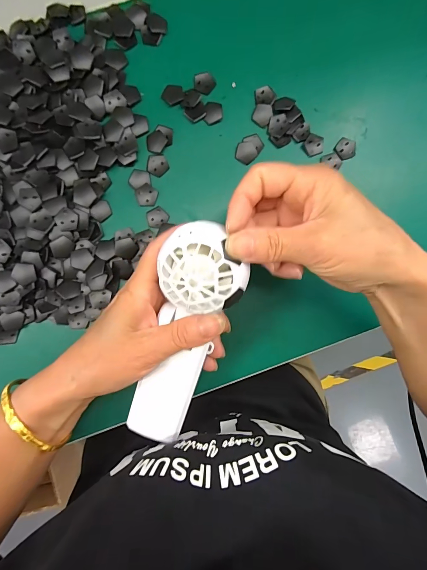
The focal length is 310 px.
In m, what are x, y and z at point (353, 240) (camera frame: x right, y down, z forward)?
(0.080, -0.025, 0.176)

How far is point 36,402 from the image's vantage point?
206 millimetres

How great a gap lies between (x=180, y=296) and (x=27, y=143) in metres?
0.184

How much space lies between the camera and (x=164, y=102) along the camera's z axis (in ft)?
0.889

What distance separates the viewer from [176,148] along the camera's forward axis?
0.274 m

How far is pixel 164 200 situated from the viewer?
0.273m

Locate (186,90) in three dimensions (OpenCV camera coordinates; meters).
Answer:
(-0.024, -0.172, 0.273)

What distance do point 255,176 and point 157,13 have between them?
0.202 m

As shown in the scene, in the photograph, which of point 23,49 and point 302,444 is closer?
point 302,444

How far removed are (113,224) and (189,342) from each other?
13.1 cm

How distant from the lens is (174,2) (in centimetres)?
26.9

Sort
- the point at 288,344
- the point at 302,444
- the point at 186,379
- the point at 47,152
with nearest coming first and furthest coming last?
the point at 302,444 < the point at 186,379 < the point at 47,152 < the point at 288,344

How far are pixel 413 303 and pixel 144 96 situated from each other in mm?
268

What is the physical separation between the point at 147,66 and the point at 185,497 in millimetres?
329

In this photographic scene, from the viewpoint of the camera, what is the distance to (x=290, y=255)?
0.187m

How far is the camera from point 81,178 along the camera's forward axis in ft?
0.875

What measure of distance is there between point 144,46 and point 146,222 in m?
0.154

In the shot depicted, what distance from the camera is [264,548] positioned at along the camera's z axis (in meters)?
0.159

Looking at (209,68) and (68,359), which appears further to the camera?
(209,68)

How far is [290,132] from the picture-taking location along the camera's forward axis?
0.274 metres

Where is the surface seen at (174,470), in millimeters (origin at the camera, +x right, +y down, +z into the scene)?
(-23, 111, 185)

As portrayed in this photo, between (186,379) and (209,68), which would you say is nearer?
(186,379)

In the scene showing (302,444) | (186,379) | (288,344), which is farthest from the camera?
(288,344)
